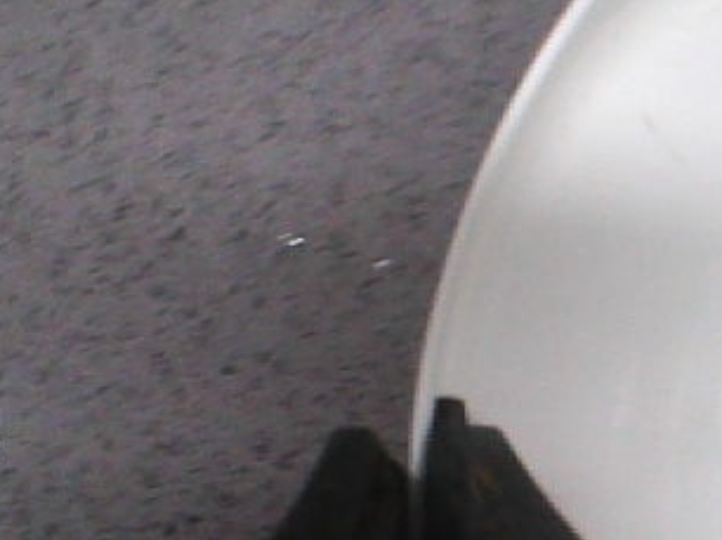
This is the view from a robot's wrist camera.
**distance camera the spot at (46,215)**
294mm.

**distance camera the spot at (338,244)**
288mm.

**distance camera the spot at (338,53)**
304mm.

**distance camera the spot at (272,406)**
277mm.

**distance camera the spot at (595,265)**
163mm.

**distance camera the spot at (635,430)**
166mm.

